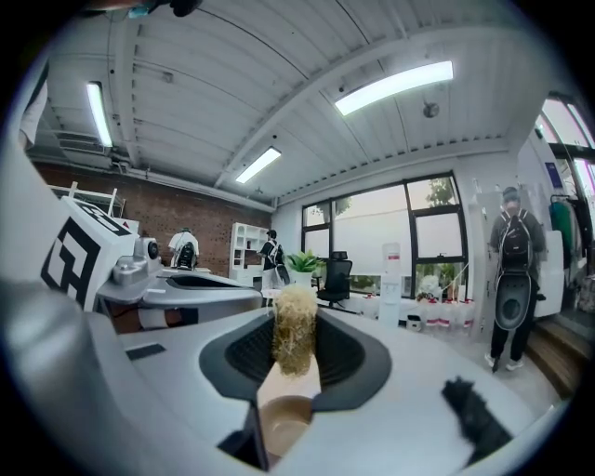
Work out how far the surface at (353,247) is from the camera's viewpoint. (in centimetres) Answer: 290.1
